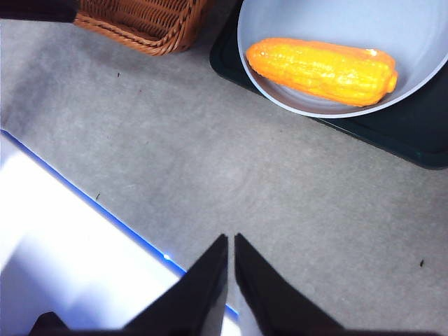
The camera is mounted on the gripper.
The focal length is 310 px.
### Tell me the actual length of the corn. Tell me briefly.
I make the corn about 13.1 centimetres.

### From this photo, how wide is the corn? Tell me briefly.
Roughly 4.6 centimetres.

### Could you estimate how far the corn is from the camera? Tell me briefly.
It's 25.9 centimetres away.

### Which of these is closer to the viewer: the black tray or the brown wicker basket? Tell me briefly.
It looks like the black tray is nearer.

